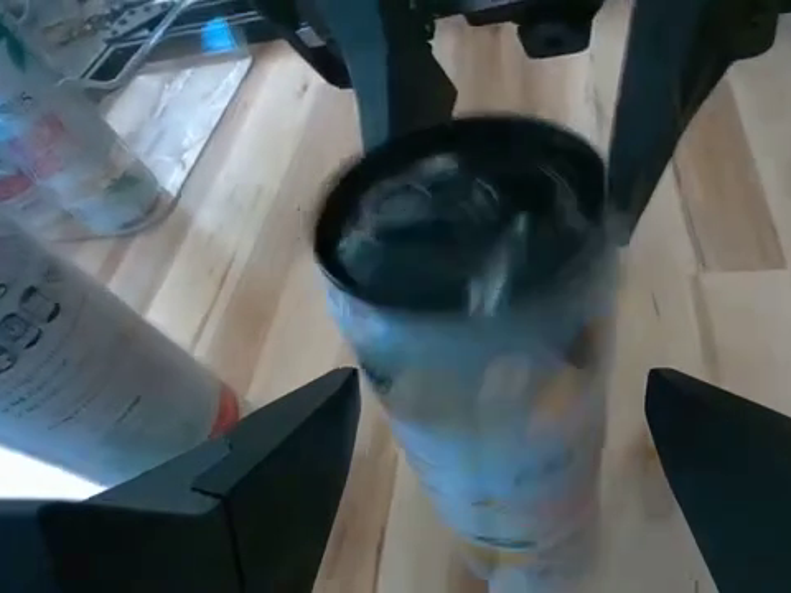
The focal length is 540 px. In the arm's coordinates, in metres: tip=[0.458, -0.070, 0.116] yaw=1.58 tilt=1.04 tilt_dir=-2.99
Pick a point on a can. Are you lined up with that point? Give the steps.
Can: pixel (65, 381)
Where the gripper would land if it went straight down: (563, 544)
Error right in the picture: about -0.133 m
Error up in the picture: about 0.024 m
Picture right, in the arm's axes = (cos(yaw), sin(yaw)) = (cos(1.58), sin(1.58)) = (-0.009, 1.000)
Picture up, in the arm's axes = (-sin(yaw), cos(yaw)) = (-1.000, -0.009)
Move = error right * picture right + error up * picture up = -0.133 * (-0.009, 1.000) + 0.024 * (-1.000, -0.009) = (-0.023, -0.133) m
Target = tip + move = (0.458, -0.070) + (-0.023, -0.133) = (0.435, -0.203) m
Distance to move = sqrt((-0.023)^2 + (-0.133)^2) = 0.135 m
Lined up (within 0.02 m)? 0.135 >= 0.02, so no
